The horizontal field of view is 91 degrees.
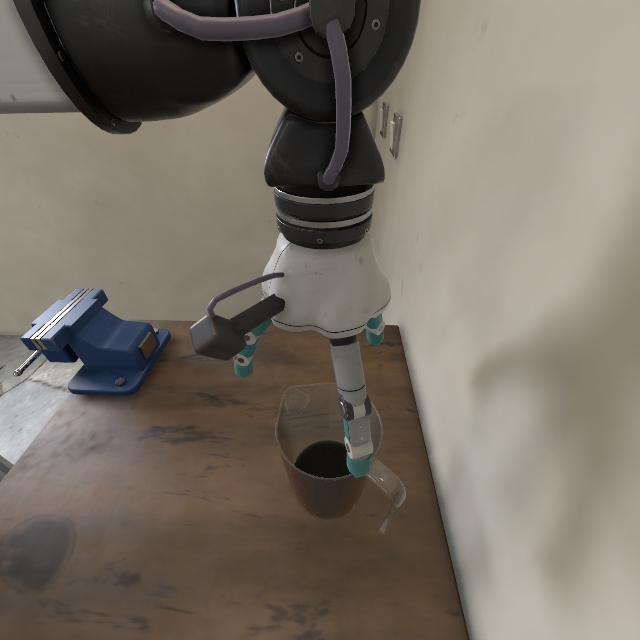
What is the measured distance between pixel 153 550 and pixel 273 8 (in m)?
0.512

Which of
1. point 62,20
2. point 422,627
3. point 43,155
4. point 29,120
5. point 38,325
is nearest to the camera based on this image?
point 62,20

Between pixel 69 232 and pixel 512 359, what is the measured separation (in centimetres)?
192.9

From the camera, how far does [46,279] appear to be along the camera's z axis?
1.714 metres

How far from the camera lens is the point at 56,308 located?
554mm

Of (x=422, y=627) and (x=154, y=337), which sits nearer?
(x=422, y=627)

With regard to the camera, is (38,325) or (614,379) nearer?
(614,379)

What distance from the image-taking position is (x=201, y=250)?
155.8 centimetres

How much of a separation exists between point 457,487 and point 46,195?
1.903 metres

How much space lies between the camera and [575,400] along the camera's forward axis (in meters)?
0.193

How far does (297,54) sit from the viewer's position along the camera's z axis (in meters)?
0.118

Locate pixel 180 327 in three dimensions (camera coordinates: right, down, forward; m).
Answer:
(-0.313, 0.017, 0.703)

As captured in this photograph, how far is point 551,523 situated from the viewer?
21.2 centimetres

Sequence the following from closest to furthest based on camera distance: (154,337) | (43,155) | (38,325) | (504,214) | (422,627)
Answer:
1. (504,214)
2. (422,627)
3. (38,325)
4. (154,337)
5. (43,155)

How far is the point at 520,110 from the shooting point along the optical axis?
0.257 m

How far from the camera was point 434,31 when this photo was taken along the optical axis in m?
0.492

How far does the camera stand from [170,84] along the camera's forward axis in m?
0.127

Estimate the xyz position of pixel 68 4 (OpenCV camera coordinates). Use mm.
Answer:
(-86, -108, 107)

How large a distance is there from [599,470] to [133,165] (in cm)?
165.0

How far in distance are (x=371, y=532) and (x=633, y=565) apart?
0.296m

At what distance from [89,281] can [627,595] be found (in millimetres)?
2127

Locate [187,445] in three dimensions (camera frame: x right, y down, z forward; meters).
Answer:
(-0.206, 0.195, 0.487)

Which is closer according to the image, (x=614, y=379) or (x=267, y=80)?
(x=267, y=80)
